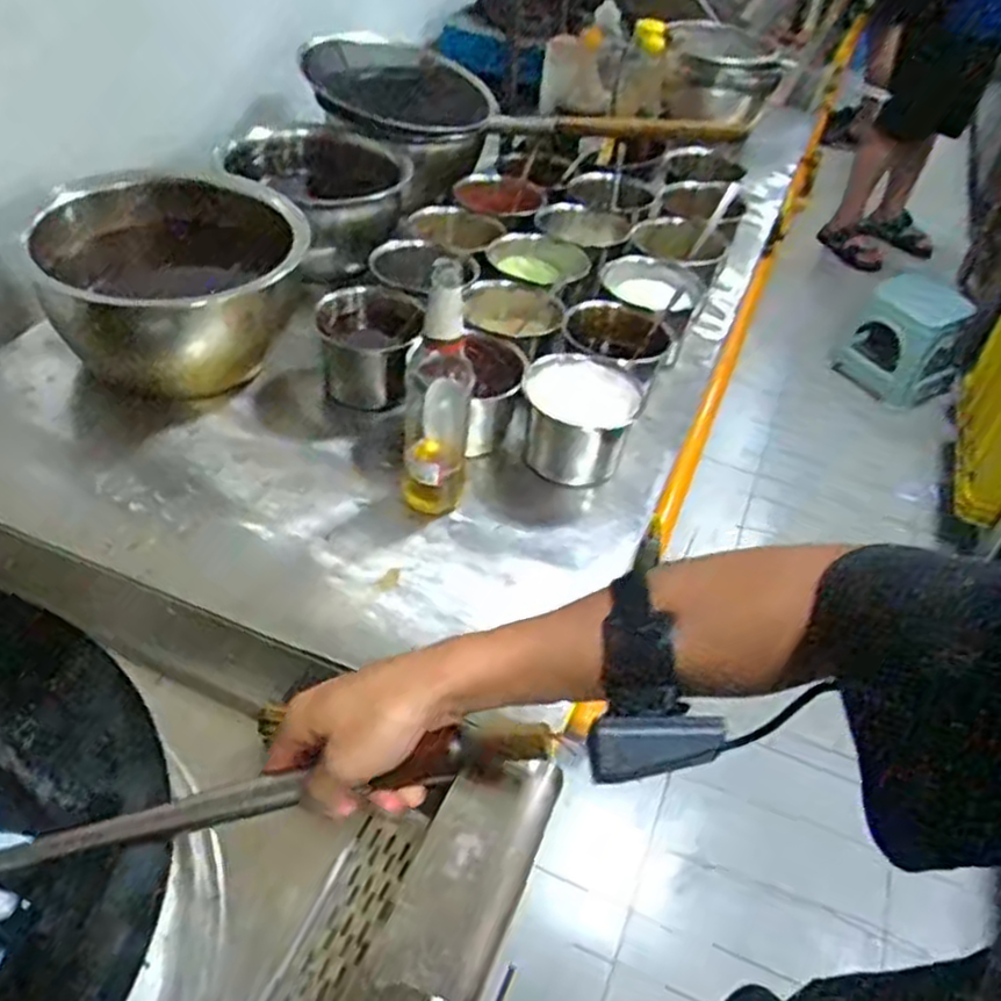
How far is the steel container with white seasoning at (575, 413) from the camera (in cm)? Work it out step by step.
Edges: (580, 354), (580, 488)
Physical size ≈ 14.5 cm
Size in pixels = 488 − 354 = 134 px
Focal length ≈ 890 px
Depth = focal length × physical size / size in pixels = 890 × 14.5 / 134 = 96.3 cm
